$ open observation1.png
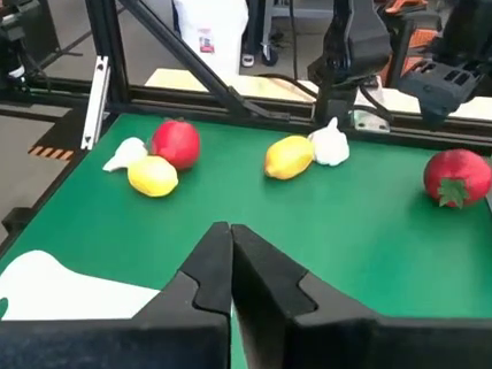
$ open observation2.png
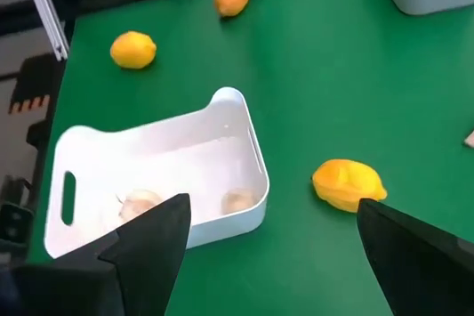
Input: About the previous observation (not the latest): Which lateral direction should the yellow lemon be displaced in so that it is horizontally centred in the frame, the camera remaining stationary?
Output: right
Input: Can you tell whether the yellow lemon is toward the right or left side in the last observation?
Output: left
